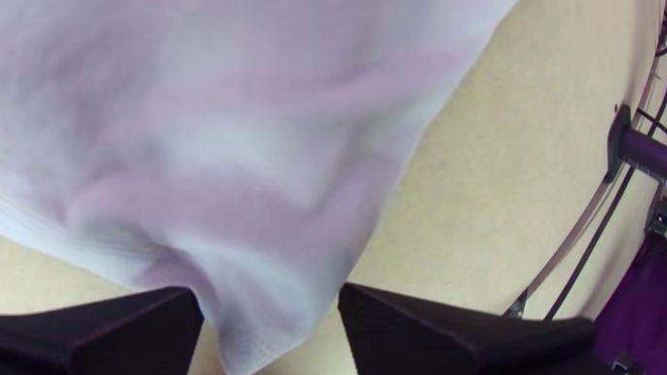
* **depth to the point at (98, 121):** 7.3cm
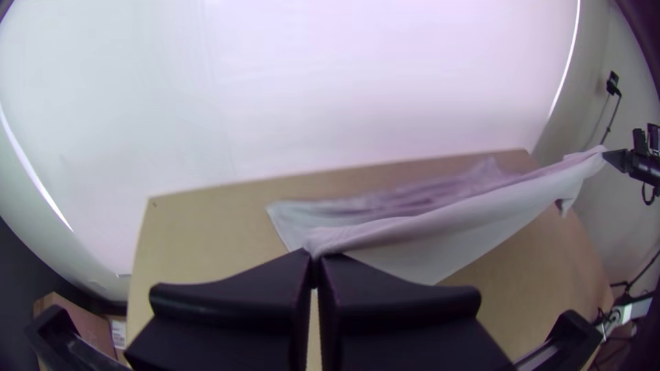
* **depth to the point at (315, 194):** 46.1cm
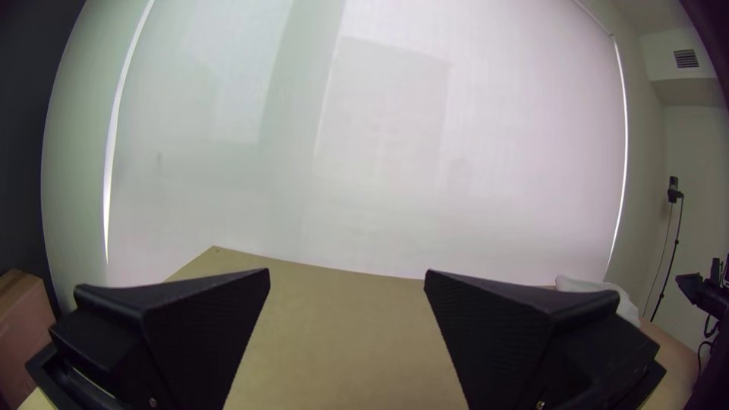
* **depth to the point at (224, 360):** 6.5cm
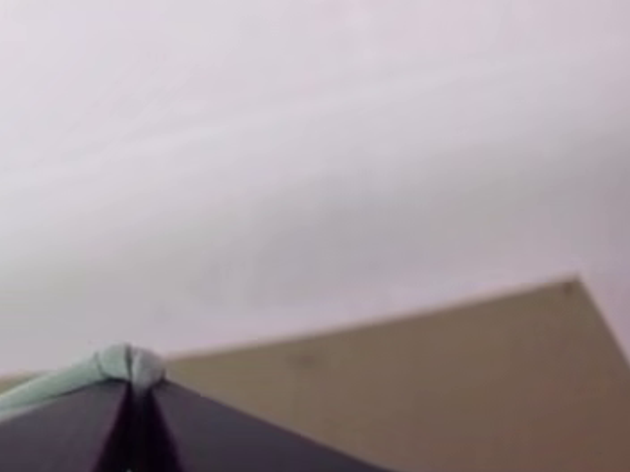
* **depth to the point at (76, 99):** 52.1cm
